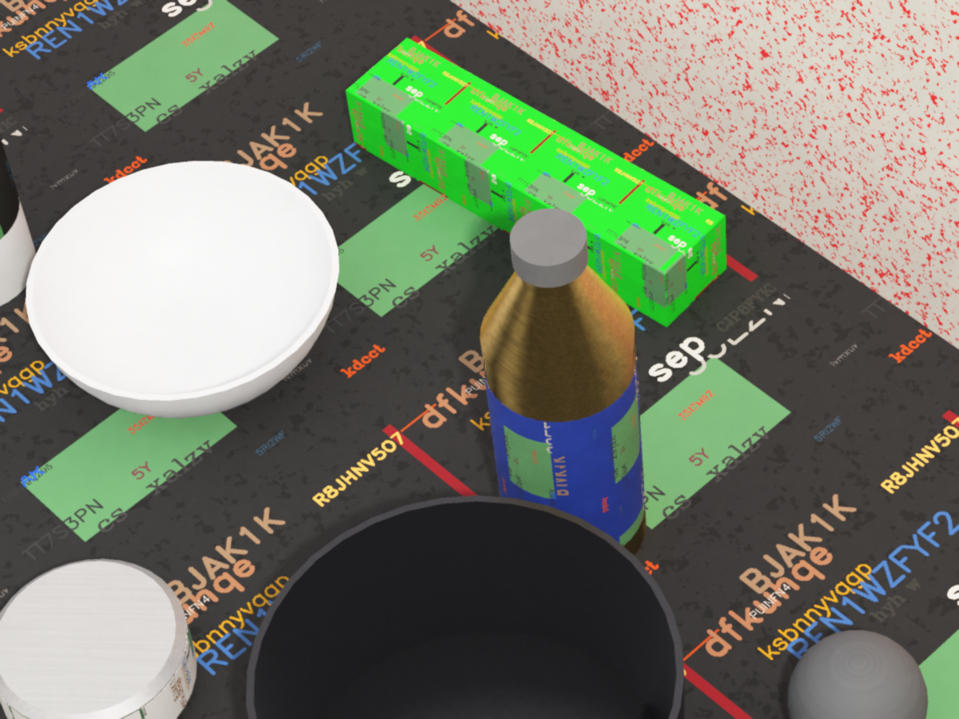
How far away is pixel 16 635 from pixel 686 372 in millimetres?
329

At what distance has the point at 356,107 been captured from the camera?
1.37m

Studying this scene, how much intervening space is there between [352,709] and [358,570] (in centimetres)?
7.2

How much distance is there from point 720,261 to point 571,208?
7.5 centimetres

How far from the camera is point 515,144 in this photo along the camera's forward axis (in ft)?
4.37

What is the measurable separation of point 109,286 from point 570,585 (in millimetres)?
302

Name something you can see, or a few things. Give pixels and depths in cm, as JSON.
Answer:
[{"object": "bottle", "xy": [564, 382], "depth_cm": 111.2}, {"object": "box", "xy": [535, 171], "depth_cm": 132.0}]

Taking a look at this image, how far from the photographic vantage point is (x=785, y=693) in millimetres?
1173

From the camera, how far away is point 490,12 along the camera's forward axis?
1686 mm

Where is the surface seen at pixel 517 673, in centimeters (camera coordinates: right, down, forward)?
(1.6, 13.3, 118.6)

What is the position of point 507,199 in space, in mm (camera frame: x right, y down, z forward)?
(13, -76, 1327)

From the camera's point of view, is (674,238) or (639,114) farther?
(639,114)

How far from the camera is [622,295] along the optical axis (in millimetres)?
1312

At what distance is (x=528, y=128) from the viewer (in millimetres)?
1339

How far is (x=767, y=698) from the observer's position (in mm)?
1172

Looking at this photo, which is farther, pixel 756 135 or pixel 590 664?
pixel 756 135

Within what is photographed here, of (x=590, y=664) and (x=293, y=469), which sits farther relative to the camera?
(x=293, y=469)

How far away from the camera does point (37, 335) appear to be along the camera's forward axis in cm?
126.5
